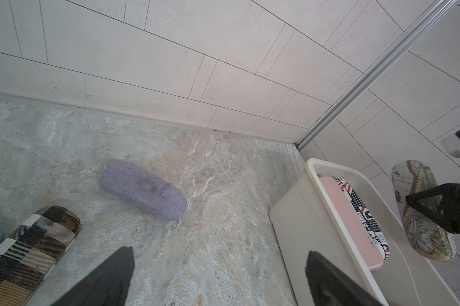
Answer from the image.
Question: Determine whether the plaid case near (x=22, y=258) is positioned to the right of the gripper in the frame.
Answer: no

Question: Where does the lilac case near (x=143, y=194) sit, left or right, with respect to the gripper?
Answer: left

Question: Teleop check — nudging the hand 2.2 inches forward, would it still be short of the plaid case near (x=22, y=258)?
Answer: yes

Question: Estimate how far from the lens the lilac case near (x=143, y=194) is. I need it in inches. A rough figure will do.
Answer: approx. 13 inches

